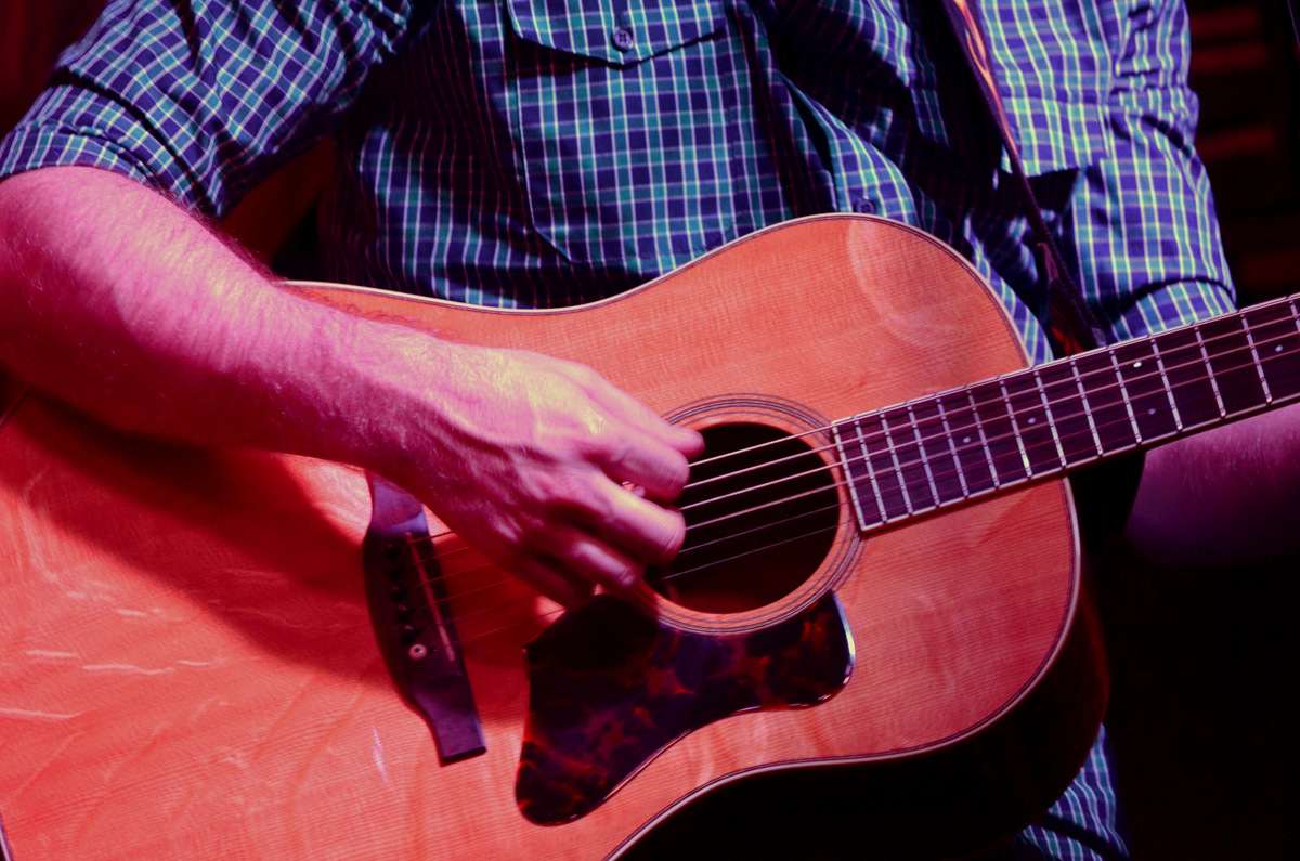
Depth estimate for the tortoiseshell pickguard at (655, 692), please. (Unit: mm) 508 millimeters.
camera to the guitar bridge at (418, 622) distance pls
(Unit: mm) 510 millimeters.
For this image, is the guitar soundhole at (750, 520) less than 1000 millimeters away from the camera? Yes.
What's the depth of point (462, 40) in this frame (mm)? 603 millimeters.
